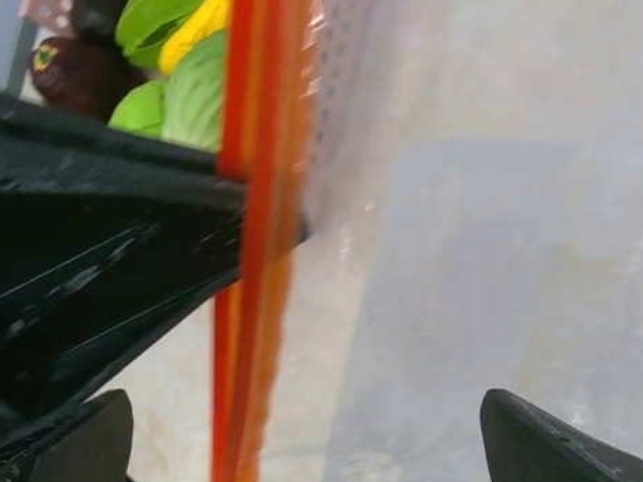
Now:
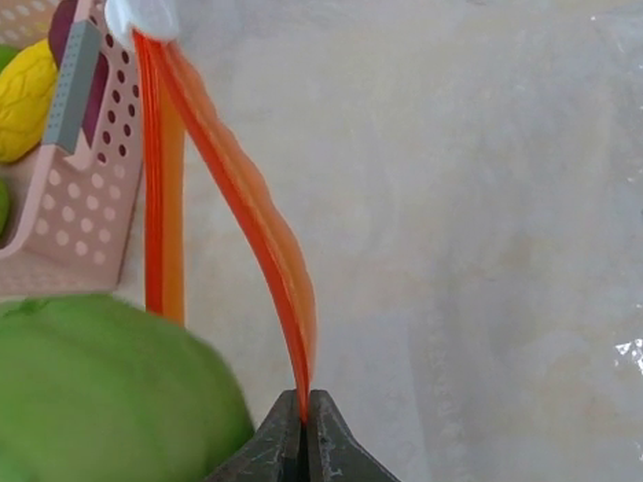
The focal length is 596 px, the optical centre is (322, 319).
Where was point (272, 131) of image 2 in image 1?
[493, 84]
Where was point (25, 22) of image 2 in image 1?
out of view
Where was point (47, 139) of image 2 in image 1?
hidden
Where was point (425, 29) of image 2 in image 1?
out of view
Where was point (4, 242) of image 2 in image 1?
hidden
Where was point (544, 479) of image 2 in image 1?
out of view
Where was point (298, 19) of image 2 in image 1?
out of view
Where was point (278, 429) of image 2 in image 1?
on the gripper
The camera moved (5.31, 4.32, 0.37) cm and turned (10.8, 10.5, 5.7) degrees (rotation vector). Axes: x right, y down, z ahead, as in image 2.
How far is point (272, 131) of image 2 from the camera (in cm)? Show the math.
Match in image 1: (493, 84)
Lens distortion: small
With the camera's turn undone = (493, 84) rotated by (-10.8, -10.5, -5.7) degrees = (357, 202)
Shift in x = 357 − 272 = 85 px
Pixels from centre = 357 − 322 = 35 px
Depth = (focal length × move right − pixels from centre × move ahead) ÷ shift = (596 × 5.31 − 35 × 0.37) ÷ 85 = (3164.76 − 12.95) ÷ 85 = 3151.81 ÷ 85 = 37.1 cm
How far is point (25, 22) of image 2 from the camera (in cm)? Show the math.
Match in image 1: out of view, so can't triangulate
Estimated depth ≈ 42.6 cm
